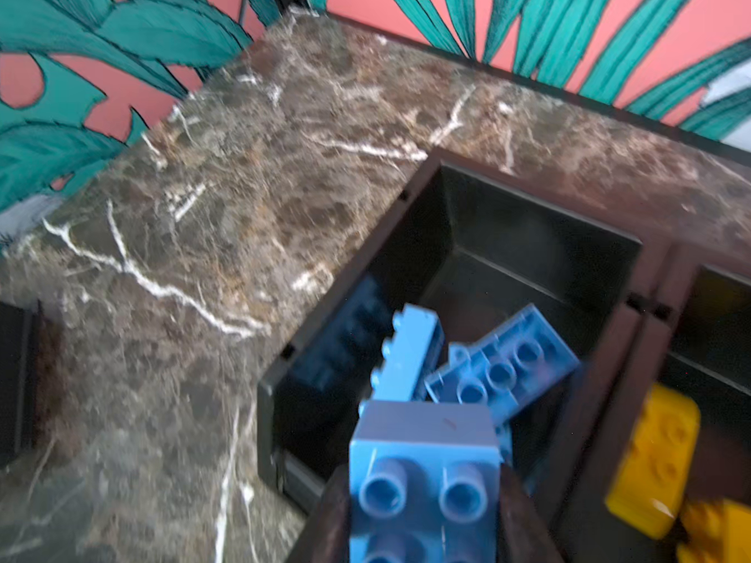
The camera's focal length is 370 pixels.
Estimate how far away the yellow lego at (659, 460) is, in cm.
16.1
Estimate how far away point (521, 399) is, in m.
0.164
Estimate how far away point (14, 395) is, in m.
0.263
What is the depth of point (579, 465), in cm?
12.5
